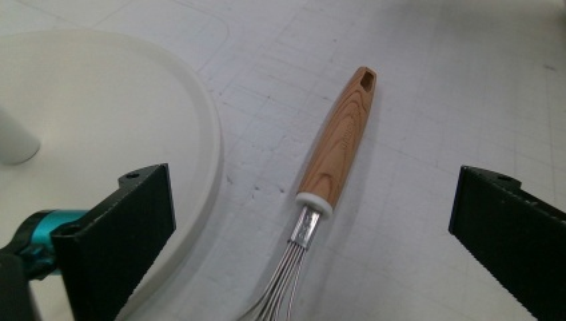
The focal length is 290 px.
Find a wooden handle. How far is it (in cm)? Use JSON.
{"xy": [329, 166], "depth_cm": 15.0}
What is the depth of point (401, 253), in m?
0.152
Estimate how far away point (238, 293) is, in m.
0.133
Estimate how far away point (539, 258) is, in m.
0.065
